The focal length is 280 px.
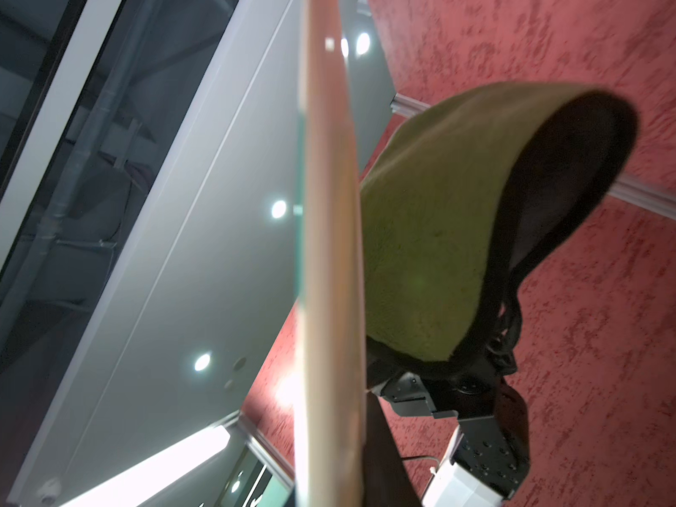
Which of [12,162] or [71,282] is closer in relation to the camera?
[12,162]

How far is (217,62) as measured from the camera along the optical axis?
1.499 meters

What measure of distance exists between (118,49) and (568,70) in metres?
1.778

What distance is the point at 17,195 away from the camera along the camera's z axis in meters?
1.101

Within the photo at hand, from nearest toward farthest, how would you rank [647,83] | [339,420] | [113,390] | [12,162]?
[339,420] < [647,83] < [12,162] < [113,390]

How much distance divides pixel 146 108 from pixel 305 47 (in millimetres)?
2073

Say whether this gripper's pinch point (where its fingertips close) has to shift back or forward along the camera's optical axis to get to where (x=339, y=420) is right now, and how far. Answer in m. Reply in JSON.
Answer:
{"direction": "back", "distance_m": 0.035}

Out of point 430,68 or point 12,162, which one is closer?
point 430,68

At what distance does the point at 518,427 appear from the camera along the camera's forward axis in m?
0.294

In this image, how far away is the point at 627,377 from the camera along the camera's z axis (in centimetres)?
57.3

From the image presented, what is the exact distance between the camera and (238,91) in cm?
164.7

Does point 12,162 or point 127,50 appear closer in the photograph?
point 12,162

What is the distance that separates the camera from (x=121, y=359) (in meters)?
1.877

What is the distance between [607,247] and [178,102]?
2.139m

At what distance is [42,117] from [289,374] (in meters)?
1.229

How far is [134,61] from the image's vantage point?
1.398 meters

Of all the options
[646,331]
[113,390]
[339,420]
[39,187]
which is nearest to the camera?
[339,420]

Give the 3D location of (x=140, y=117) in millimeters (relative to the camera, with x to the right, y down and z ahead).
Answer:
(-1127, -727, 1655)

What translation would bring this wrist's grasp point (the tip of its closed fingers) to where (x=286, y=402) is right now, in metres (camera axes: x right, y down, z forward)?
(-0.161, 0.375, 0.786)

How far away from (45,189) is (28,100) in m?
0.464

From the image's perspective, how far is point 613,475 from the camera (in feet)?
1.858

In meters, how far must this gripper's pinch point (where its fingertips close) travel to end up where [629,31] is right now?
0.549

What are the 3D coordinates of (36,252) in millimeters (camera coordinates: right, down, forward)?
(-1472, -5, 1440)

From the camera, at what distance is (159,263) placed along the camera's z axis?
5.792 ft

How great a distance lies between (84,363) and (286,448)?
1.547 metres

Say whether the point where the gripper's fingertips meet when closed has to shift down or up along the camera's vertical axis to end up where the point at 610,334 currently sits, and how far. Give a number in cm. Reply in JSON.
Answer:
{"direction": "down", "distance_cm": 11.4}

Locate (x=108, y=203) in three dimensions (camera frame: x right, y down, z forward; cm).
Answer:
(-133.2, -27.0, 169.9)
